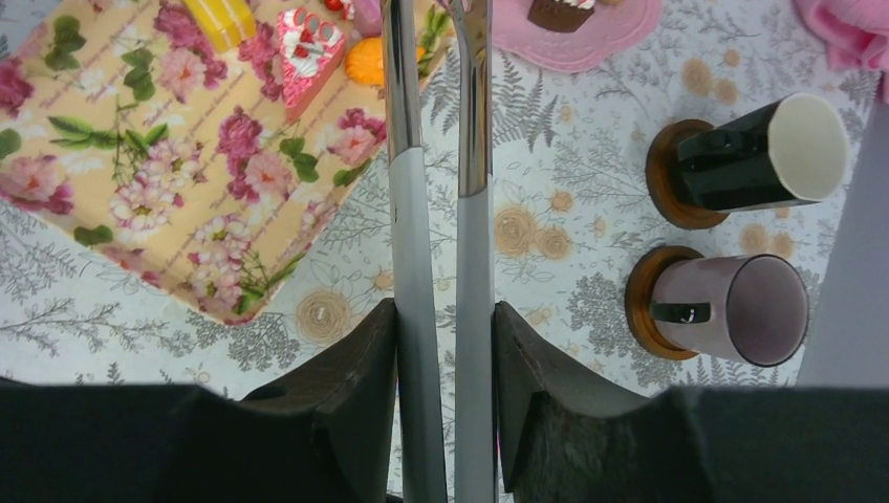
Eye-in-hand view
Operator: If the gripper shifted slightly left, as seen from its camera, would its distance to the pink-red cake at (312, 41) become smaller or larger?
Robot: smaller
Operator: Viewing the camera frame through a mirror by mistake, on which side of the gripper would the pink-red cake at (312, 41) seem to be, left or right?
Robot: right
Operator: A vertical line starts at the photo's centre and slides sideways. To cross the floral tray at (158, 161) before reaching a side edge, which way should it slide, right or left?
Robot: left
